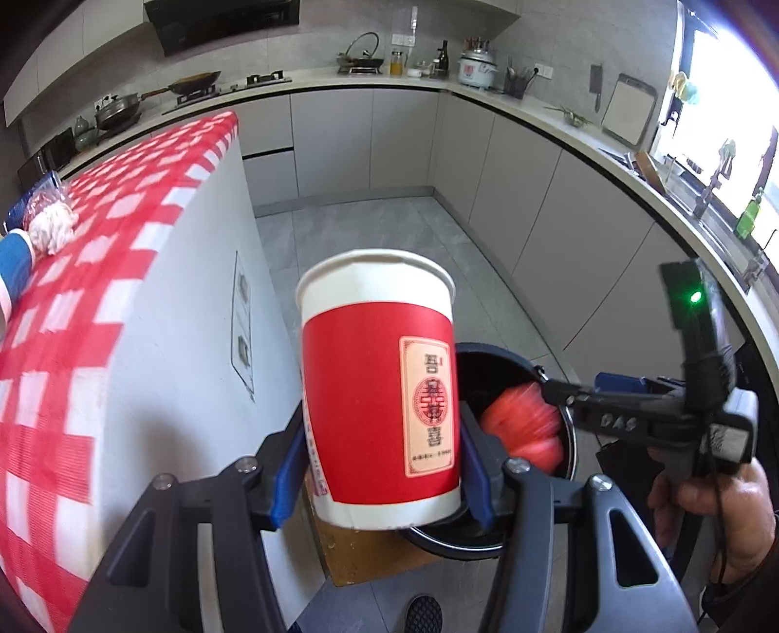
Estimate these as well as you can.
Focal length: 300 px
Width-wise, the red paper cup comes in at 0.052 m.
